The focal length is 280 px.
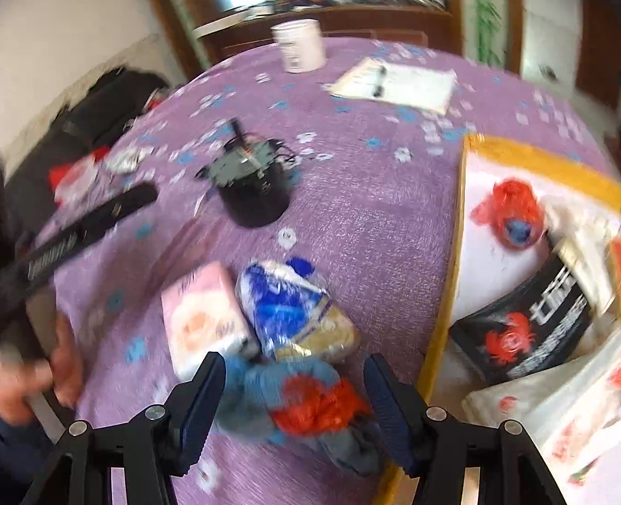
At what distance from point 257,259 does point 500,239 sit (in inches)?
7.86

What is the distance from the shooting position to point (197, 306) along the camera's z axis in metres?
0.175

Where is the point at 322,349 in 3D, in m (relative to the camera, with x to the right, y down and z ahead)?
(0.007, 0.050, 0.139)

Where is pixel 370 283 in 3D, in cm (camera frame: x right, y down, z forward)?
(4.2, 2.1, 19.4)

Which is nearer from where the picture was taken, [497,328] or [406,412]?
[406,412]

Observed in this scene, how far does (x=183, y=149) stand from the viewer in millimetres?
372

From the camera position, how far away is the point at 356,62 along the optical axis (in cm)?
46.4

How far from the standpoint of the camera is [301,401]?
0.375 feet

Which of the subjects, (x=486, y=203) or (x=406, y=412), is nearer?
(x=406, y=412)

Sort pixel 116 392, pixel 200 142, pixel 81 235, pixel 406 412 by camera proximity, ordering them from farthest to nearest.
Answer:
pixel 200 142 → pixel 116 392 → pixel 81 235 → pixel 406 412

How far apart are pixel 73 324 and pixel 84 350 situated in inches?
1.97

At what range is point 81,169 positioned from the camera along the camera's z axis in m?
0.295

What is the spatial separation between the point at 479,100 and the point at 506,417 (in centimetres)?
44.9

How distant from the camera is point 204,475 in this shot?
0.126 metres

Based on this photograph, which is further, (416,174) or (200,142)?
(200,142)

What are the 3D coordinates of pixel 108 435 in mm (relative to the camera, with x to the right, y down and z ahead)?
(-60, 53, 53)

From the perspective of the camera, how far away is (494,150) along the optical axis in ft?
0.699

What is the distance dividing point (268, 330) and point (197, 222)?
6.48 inches

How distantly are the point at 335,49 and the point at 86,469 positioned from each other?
0.725 meters

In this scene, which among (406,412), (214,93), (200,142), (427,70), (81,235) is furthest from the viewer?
(214,93)

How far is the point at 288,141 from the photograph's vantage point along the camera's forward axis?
318mm

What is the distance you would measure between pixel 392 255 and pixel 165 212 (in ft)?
0.803

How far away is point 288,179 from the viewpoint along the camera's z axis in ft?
0.894
